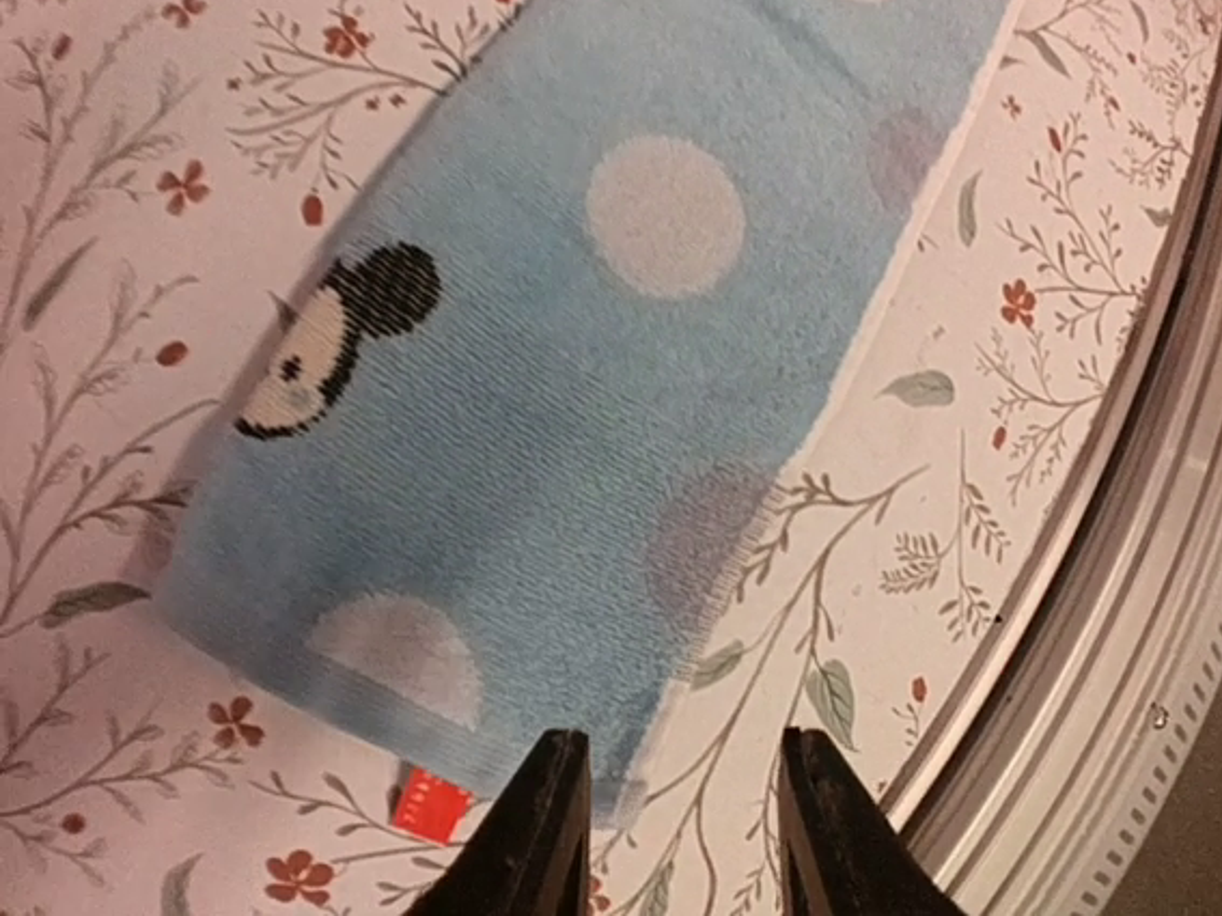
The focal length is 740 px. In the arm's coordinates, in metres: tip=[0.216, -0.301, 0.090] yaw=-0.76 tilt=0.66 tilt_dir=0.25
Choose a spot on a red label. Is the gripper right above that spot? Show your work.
Red label: pixel (434, 807)
Going straight down, the gripper lands at: (553, 630)
Offset right in the picture ~ -0.033 m
Offset up in the picture ~ -0.047 m
Picture right, in the arm's axes = (cos(yaw), sin(yaw)) = (cos(-0.76), sin(-0.76)) = (0.725, -0.689)
Picture up, in the arm's axes = (-sin(yaw), cos(yaw)) = (0.689, 0.725)
Move = offset right * picture right + offset up * picture up = -0.033 * (0.725, -0.689) + (-0.047) * (0.689, 0.725) = (-0.056, -0.011) m
Target = tip + move = (0.216, -0.301) + (-0.056, -0.011) = (0.160, -0.312) m
Distance to move = sqrt((-0.056)**2 + (-0.011)**2) = 0.057 m
Lined up (within 0.02 m)? 0.057 >= 0.02, so no
